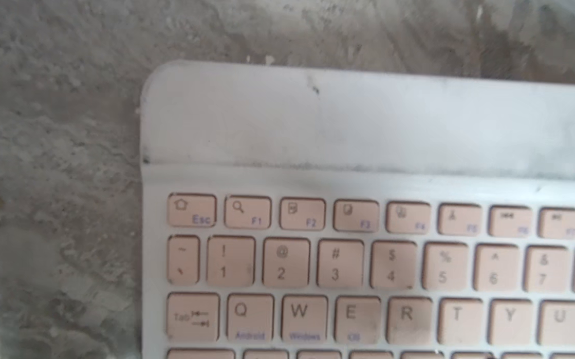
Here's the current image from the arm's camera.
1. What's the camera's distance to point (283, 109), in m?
0.098 meters
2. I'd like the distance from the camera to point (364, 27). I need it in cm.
12.9 centimeters
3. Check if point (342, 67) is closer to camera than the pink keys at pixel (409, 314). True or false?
False
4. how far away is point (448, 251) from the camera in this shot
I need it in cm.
10.5 centimeters
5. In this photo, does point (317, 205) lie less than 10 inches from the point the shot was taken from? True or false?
True
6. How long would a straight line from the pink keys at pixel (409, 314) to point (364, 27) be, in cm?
9.6 centimeters
